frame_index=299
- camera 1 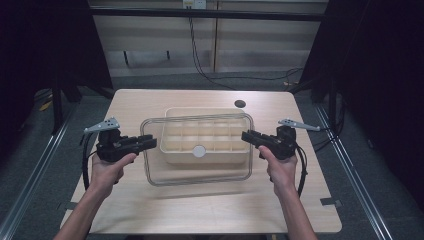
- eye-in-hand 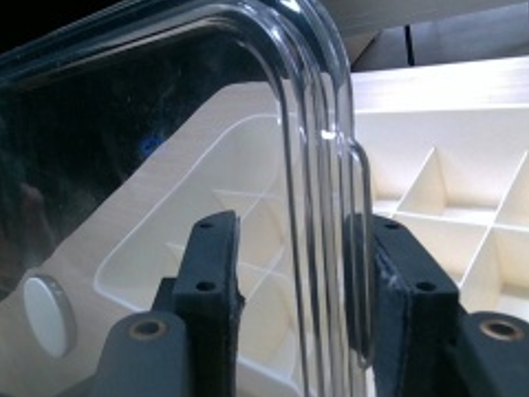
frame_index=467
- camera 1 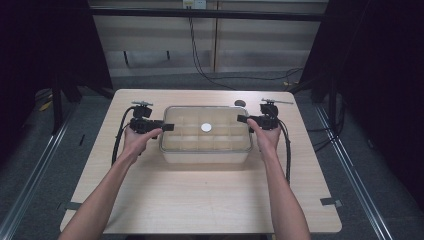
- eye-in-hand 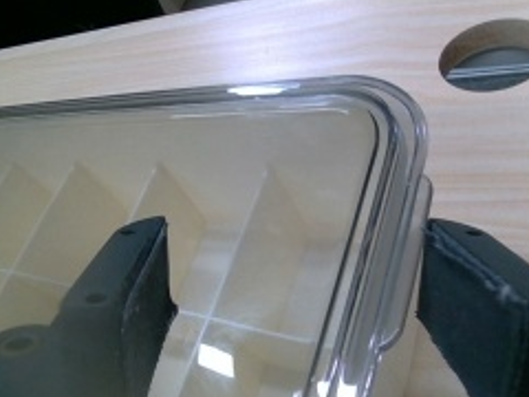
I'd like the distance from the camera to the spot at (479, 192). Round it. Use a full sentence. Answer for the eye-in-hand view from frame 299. Along the camera's viewing axis, the spot at (479, 192) is 32 cm out.
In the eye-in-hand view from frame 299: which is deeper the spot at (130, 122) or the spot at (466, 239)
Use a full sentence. Of the pair the spot at (130, 122) and the spot at (466, 239), the one farther out is the spot at (466, 239).
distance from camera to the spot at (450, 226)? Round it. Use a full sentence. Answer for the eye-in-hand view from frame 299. The spot at (450, 226) is at a depth of 27 cm.
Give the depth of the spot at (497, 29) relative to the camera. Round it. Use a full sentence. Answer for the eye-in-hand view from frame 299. From where the picture was taken, the spot at (497, 29) is about 184 cm away.
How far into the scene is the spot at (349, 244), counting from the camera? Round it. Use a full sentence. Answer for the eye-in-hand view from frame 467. The spot at (349, 244) is at a depth of 10 cm.
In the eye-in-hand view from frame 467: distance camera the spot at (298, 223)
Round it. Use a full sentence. The photo places the spot at (298, 223) at a depth of 20 cm.
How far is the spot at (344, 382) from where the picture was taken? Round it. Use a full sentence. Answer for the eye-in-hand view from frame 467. Seen from the camera, the spot at (344, 382) lies at a depth of 9 cm.
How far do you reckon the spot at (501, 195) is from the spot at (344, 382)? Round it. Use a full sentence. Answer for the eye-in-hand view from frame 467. The distance of the spot at (501, 195) from the spot at (344, 382) is about 13 cm.
